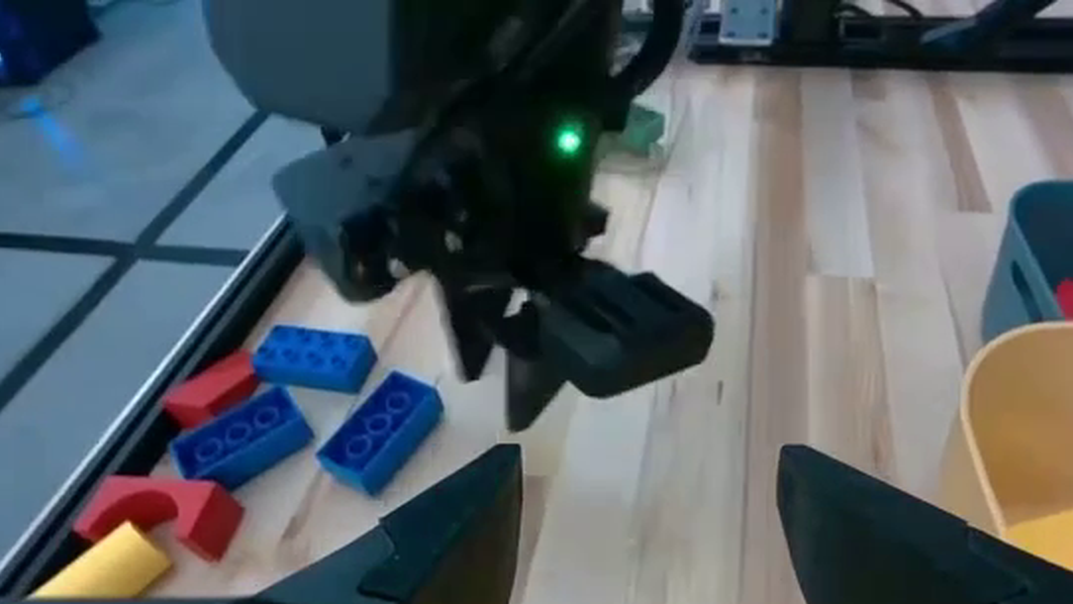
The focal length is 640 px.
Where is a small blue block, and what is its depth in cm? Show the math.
Location: (394, 418)
Opposite edges: (341, 480), (427, 384)
Size in the image = √((427 − 341)² + (480 − 384)²) = 129 px
Actual size ≈ 6.7 cm
Distance from the camera = focal length × actual size ÷ size in the image = 640 × 6.7 ÷ 129 = 33.2 cm
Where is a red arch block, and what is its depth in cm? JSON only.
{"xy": [143, 502], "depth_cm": 31.8}
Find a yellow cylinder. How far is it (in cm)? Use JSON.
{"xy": [111, 573], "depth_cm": 29.1}
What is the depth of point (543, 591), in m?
0.298
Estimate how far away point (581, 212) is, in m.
0.235
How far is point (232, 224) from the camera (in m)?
1.903
